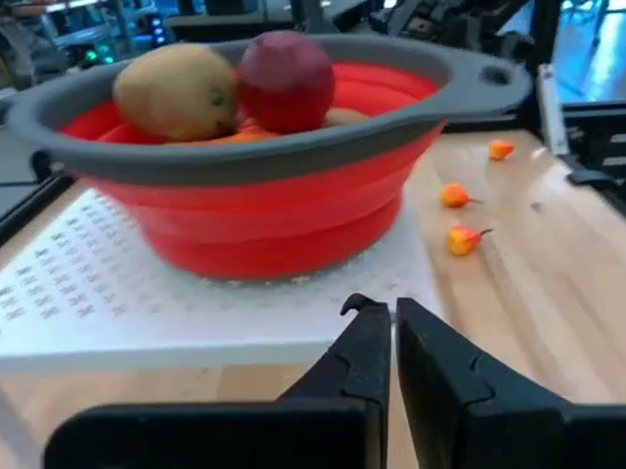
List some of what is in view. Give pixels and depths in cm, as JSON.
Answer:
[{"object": "dark red ball", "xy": [283, 78], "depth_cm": 19.9}]

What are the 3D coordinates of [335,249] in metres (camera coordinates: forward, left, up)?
(0.191, -0.011, -0.007)

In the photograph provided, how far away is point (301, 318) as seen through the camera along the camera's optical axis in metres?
0.18

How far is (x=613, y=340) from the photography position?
317mm

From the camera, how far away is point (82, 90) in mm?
233

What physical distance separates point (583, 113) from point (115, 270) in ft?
2.58

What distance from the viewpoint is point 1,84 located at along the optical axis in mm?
4537

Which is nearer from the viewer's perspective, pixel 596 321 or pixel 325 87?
pixel 325 87

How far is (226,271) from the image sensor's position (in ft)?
0.63

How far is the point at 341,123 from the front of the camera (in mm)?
232

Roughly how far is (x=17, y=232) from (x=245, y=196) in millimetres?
535

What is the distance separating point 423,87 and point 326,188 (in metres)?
0.12

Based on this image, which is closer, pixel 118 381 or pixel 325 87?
pixel 325 87

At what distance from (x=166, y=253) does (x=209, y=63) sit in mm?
100

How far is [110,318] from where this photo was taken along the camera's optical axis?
198 mm

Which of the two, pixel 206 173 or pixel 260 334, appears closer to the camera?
pixel 206 173

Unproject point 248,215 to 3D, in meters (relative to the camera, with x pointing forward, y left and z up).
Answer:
(0.157, 0.023, 0.007)

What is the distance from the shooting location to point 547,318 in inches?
13.60
